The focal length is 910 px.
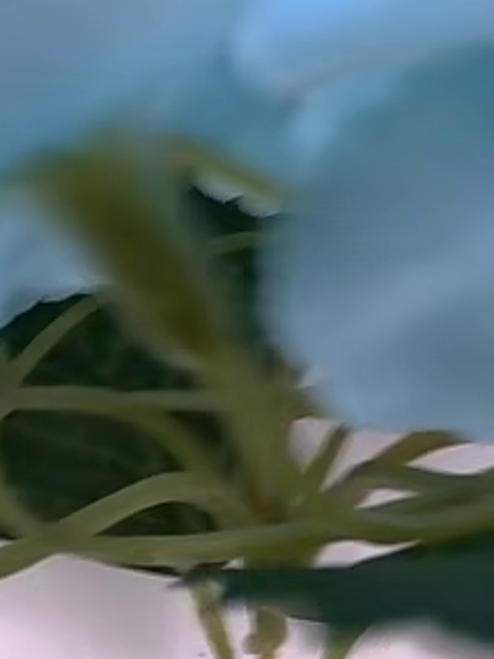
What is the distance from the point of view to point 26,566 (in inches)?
5.56

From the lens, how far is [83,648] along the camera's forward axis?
14.5 cm

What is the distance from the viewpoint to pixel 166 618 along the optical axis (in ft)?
0.466

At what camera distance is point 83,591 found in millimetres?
143
